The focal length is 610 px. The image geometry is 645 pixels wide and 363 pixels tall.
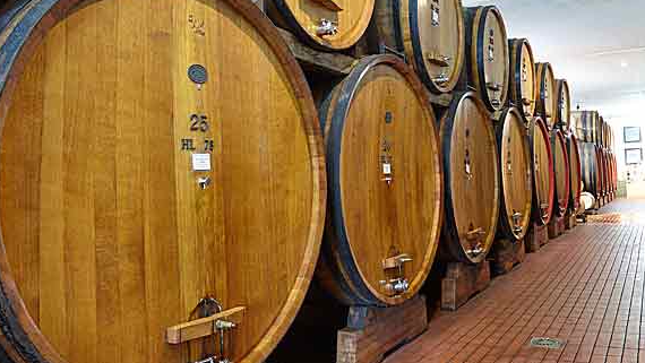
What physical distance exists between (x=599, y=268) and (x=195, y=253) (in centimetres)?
453

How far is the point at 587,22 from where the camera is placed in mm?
11062

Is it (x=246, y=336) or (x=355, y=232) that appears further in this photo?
(x=355, y=232)

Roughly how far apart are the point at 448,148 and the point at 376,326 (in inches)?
52.7

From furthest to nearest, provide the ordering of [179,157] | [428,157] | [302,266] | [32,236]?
[428,157], [302,266], [179,157], [32,236]

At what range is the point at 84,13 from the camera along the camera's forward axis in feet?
5.35

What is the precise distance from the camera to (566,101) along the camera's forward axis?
944 centimetres

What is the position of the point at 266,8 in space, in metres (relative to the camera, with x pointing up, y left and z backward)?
(0.72, 0.23, -2.50)

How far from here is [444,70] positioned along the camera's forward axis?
4184 mm

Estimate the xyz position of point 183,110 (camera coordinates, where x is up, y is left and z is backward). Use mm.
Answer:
(224, 417, -1918)

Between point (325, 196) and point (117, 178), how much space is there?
0.93 m

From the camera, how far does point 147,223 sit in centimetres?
180

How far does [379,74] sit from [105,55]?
167cm

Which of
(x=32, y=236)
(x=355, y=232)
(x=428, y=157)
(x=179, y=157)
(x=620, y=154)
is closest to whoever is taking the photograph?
(x=32, y=236)

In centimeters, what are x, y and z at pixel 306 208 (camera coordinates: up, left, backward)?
(-10, 6, -243)

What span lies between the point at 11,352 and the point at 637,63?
56.3 ft

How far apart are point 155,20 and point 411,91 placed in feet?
6.16

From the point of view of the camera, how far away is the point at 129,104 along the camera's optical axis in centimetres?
175

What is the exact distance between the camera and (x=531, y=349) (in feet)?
10.3

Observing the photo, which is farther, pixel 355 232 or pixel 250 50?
pixel 355 232

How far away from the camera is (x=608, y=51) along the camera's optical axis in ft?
45.2

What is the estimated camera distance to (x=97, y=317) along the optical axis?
5.52 ft

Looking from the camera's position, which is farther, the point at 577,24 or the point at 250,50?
the point at 577,24
